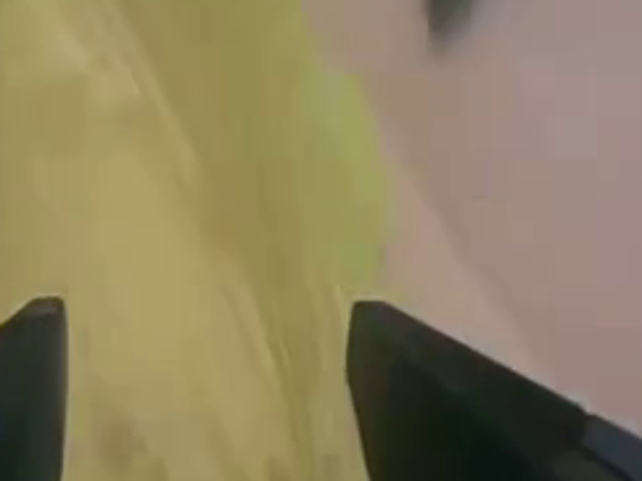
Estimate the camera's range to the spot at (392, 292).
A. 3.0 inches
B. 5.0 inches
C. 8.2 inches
C

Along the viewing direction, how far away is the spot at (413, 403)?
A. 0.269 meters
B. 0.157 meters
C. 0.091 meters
C

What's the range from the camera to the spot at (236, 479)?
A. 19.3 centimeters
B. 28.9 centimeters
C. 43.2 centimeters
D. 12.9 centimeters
A

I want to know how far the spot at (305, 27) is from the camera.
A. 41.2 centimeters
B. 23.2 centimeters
B

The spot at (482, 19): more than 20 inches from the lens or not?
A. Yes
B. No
B

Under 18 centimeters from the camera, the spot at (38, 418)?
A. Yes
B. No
A

